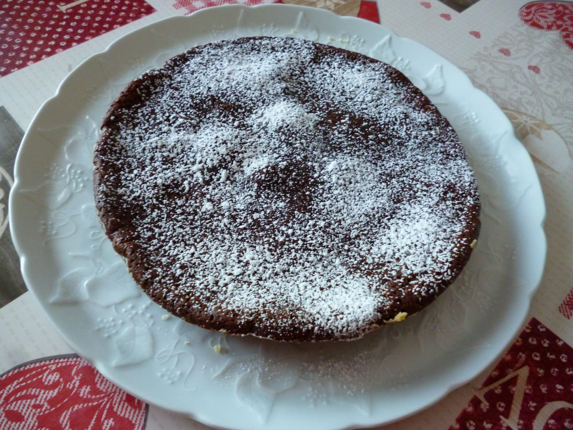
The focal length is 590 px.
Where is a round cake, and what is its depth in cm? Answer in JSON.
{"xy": [286, 189], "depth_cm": 35.2}
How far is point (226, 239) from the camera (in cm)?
33.0
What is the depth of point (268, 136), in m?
0.367
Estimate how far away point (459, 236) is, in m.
0.336
